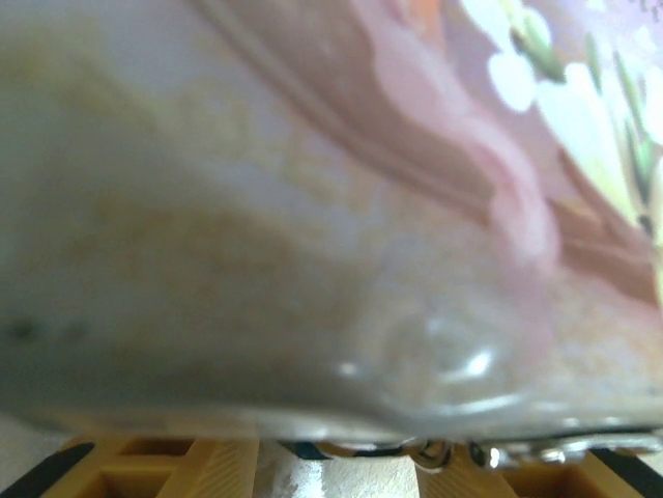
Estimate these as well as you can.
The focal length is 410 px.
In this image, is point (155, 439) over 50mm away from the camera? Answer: Yes
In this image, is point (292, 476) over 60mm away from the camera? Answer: Yes
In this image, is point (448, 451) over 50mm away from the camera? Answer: Yes
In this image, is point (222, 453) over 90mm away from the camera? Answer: No
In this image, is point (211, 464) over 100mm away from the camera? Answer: No
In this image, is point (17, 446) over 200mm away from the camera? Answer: No
